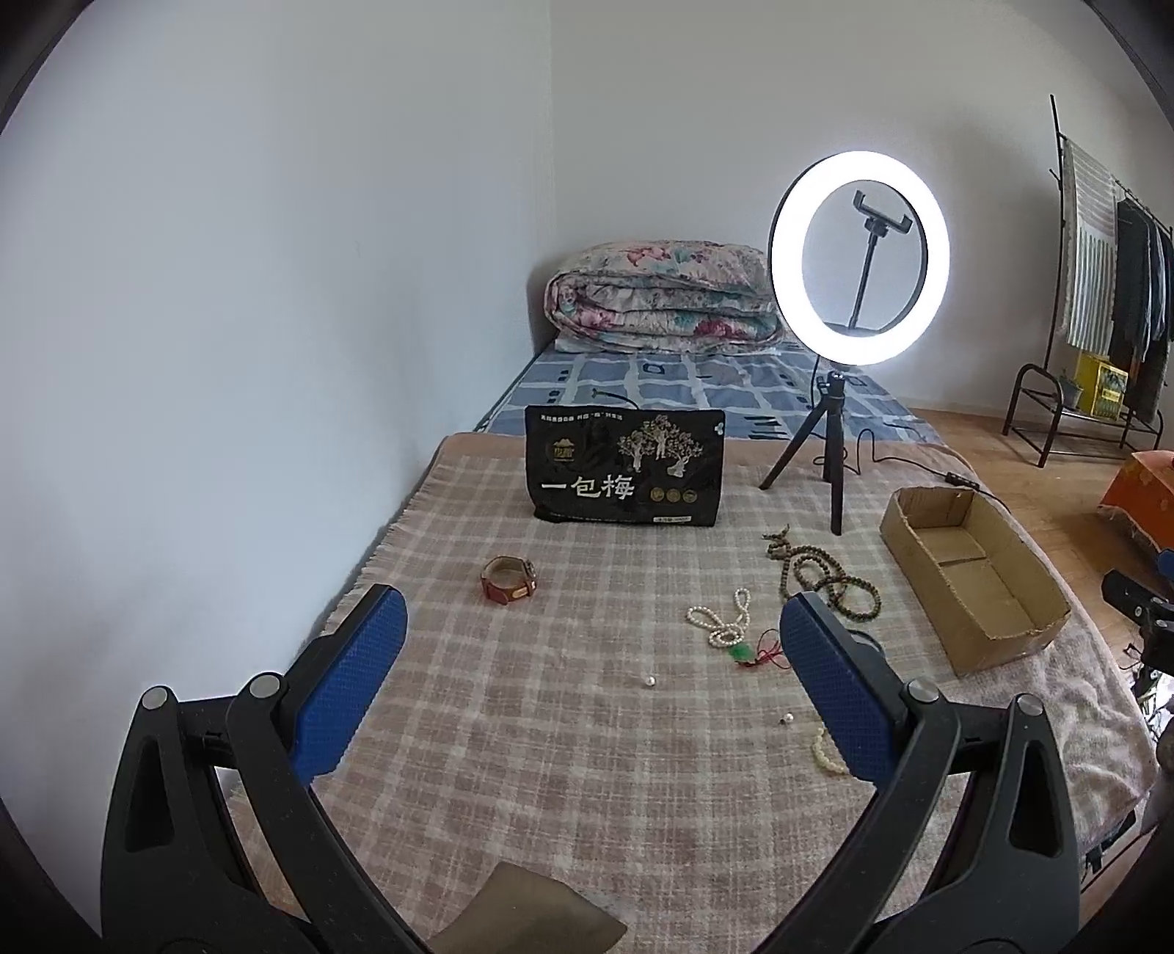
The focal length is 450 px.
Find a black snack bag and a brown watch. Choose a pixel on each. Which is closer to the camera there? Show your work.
Black snack bag: at (624, 466), depth ≈ 53.7 cm
Brown watch: at (509, 579), depth ≈ 45.5 cm
Depths: 45.5 < 53.7
Answer: brown watch
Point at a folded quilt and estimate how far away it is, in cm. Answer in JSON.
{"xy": [660, 296], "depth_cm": 122.2}
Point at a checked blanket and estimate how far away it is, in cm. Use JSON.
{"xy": [557, 734], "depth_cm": 31.3}
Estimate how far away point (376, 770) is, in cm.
27.2
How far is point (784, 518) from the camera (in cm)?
55.0
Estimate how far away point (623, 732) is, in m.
0.314
